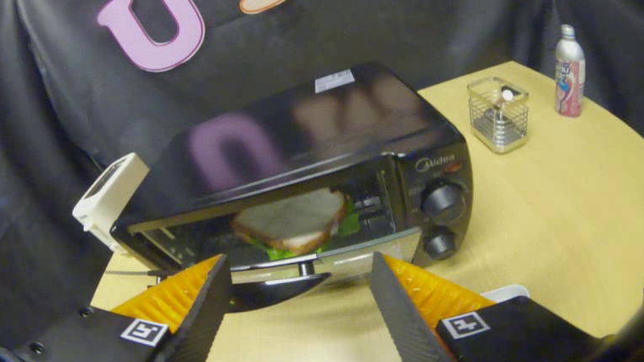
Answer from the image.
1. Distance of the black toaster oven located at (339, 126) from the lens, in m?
0.231 m.
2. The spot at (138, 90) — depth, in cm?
60.3 cm.
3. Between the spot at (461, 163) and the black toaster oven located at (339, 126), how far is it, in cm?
10.6 cm.
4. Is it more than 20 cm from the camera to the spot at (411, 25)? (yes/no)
Yes.
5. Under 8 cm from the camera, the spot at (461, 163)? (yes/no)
No.
